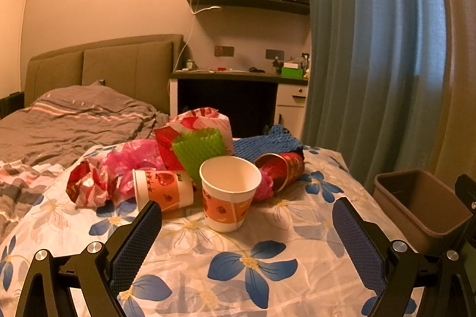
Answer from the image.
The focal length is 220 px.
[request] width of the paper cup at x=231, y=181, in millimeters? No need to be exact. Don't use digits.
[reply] sixty millimetres
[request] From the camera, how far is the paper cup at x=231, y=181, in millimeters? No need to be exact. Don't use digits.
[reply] two hundred seventy-one millimetres
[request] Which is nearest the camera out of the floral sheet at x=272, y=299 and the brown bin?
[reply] the floral sheet
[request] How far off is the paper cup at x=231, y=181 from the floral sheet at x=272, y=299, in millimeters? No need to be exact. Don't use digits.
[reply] one hundred fifty-two millimetres
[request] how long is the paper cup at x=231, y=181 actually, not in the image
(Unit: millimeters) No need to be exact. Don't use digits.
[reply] ninety-four millimetres
